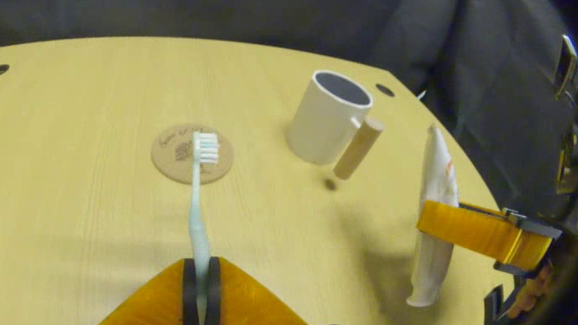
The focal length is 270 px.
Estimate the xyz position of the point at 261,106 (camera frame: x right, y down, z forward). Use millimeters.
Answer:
(-45, -110, 449)

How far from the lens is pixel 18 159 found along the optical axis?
0.650ft

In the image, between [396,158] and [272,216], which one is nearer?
[272,216]

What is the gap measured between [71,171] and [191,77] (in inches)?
11.92

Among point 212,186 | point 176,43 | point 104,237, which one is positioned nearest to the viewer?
point 104,237

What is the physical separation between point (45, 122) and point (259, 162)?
0.317m

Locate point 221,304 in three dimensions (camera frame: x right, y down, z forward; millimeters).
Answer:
(-24, 71, 100)

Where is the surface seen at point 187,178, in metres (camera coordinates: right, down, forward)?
(-0.113, 0.022, 0.284)

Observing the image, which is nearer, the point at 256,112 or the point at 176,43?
the point at 256,112

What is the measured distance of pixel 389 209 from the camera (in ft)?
1.241

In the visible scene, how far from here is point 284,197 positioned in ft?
1.064

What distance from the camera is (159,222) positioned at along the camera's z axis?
238 millimetres

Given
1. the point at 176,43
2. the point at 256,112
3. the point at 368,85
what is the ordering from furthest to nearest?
the point at 368,85, the point at 176,43, the point at 256,112

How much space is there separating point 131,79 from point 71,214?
1.012 feet

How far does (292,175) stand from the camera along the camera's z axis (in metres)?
0.356

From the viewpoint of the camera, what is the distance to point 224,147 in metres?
0.341

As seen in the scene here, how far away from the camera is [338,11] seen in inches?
26.91

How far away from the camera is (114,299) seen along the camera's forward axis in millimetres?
165

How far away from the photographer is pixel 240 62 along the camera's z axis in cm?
56.0

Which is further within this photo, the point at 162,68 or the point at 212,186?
the point at 162,68

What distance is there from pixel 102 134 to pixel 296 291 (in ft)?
1.052

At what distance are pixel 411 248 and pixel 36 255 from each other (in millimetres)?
457

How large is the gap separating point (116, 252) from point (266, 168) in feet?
0.707
